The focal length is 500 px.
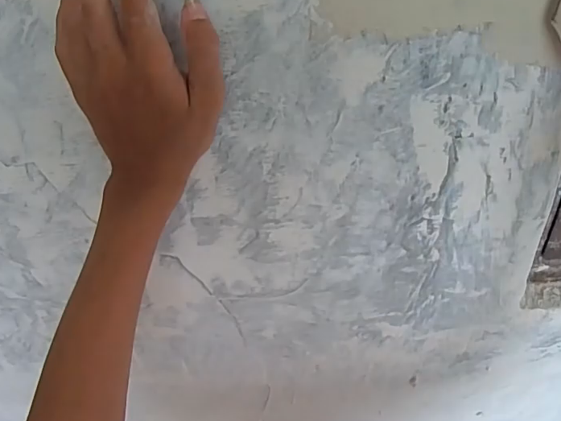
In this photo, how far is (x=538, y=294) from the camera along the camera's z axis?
0.449 metres

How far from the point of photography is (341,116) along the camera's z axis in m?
0.318

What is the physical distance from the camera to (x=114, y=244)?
26.9 centimetres

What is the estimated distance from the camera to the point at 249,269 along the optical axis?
39.3 centimetres

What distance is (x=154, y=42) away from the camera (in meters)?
0.244

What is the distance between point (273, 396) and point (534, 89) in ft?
1.290

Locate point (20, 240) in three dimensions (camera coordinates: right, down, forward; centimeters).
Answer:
(-21.7, 2.1, 37.0)

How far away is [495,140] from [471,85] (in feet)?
0.163

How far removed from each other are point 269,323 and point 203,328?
0.061 m

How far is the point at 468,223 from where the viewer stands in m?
0.372

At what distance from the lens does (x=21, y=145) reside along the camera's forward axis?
0.318m

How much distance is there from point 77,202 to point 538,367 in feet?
1.680

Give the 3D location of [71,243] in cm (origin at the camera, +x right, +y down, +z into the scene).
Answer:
(-17.0, 2.4, 37.6)

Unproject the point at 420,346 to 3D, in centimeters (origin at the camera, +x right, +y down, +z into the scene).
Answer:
(13.5, 13.3, 45.6)

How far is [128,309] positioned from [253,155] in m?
0.131

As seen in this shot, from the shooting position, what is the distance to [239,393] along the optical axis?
0.500m

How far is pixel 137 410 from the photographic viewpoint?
0.526 metres
